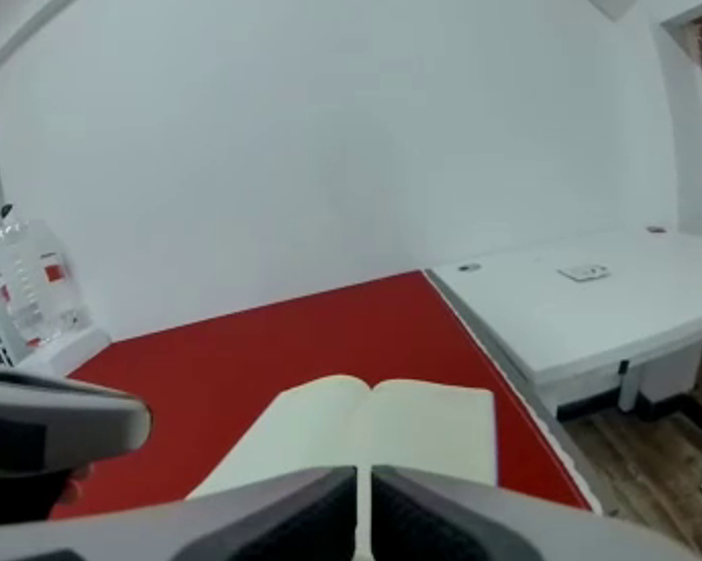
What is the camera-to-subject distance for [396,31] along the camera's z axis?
30.16 inches

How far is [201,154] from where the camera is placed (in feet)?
2.819

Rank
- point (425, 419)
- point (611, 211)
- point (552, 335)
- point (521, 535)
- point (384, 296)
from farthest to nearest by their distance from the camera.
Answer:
1. point (611, 211)
2. point (384, 296)
3. point (552, 335)
4. point (425, 419)
5. point (521, 535)

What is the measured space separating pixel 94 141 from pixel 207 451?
111.1 centimetres

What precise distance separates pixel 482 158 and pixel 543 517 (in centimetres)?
94.6

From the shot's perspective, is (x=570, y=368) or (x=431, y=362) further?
(x=431, y=362)

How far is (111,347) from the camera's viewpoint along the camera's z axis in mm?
962

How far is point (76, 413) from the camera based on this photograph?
9.6cm

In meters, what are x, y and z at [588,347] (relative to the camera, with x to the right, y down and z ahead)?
(0.314, 0.082, 0.340)

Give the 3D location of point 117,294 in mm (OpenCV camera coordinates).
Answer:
(-848, 34, 971)

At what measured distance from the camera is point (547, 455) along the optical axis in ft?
0.715

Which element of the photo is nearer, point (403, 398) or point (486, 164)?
point (403, 398)

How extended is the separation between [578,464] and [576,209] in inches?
36.10

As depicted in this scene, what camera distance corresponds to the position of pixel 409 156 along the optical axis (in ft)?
2.776

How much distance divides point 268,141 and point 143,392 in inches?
28.44

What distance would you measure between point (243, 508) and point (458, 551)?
5.3 centimetres

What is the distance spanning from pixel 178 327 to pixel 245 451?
2.680ft

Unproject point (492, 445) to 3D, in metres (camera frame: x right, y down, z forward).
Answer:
(0.133, 0.152, 0.247)

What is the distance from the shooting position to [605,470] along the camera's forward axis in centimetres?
79.9

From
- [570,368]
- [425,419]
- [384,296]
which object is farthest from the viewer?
[384,296]

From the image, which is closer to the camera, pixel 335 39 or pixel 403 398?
pixel 403 398

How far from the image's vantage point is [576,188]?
0.832 meters

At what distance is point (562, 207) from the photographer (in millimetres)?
849
